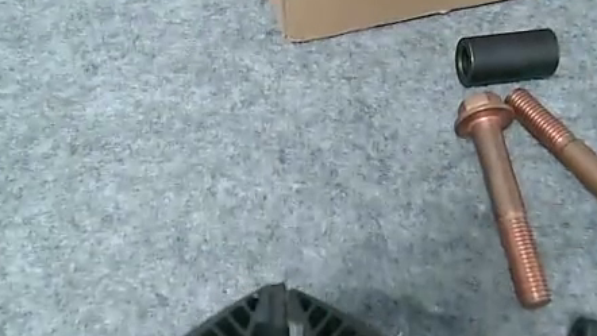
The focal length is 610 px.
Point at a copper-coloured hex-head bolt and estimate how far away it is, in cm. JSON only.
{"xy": [482, 114], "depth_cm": 21.0}
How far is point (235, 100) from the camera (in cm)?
23.1
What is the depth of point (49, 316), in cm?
18.7
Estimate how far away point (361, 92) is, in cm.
23.4
